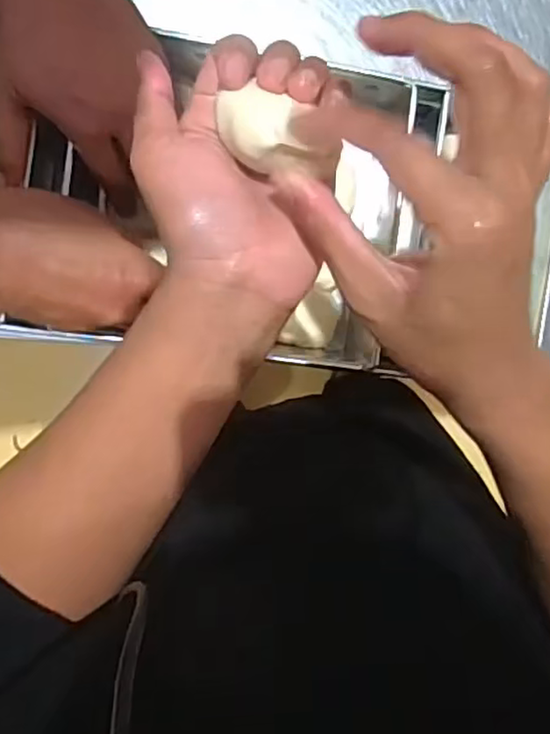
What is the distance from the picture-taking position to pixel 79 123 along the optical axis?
1.297 feet

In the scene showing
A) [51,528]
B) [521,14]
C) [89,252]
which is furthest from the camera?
[521,14]

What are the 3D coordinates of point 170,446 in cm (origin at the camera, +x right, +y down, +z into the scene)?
(-4.5, 3.4, 29.7)

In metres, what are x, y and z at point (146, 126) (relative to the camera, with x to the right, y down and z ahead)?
(-0.055, -0.104, 0.274)

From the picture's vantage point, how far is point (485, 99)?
0.211m

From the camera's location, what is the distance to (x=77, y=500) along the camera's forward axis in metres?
0.299

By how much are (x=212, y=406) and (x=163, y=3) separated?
0.375m

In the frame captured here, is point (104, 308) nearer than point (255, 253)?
No

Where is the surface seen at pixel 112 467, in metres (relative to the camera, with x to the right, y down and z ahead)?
(-0.070, 0.042, 0.296)

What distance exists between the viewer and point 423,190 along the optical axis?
0.220 m

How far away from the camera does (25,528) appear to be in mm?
304

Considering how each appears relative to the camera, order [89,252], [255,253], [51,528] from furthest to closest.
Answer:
1. [89,252]
2. [51,528]
3. [255,253]

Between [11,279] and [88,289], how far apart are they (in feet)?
0.130

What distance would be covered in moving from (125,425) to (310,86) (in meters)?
0.168

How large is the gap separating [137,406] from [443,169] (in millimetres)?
160

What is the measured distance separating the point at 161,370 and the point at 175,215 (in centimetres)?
6.5

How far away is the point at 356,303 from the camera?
256mm

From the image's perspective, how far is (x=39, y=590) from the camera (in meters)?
0.306

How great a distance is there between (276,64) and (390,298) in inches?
4.69

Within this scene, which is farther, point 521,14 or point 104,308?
point 521,14

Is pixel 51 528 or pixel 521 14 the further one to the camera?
pixel 521 14

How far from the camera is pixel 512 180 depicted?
0.723 ft

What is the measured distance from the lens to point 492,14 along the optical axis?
525mm
